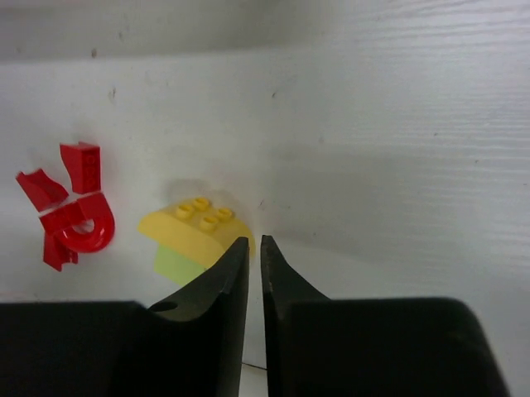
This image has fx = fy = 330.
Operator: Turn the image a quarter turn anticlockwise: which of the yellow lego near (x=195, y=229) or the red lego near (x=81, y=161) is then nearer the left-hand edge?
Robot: the red lego
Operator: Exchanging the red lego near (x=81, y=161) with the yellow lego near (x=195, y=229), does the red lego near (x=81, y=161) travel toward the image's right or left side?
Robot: right
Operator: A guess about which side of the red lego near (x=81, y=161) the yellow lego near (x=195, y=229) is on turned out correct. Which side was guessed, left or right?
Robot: right
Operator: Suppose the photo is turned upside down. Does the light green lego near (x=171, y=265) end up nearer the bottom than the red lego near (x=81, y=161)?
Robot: no
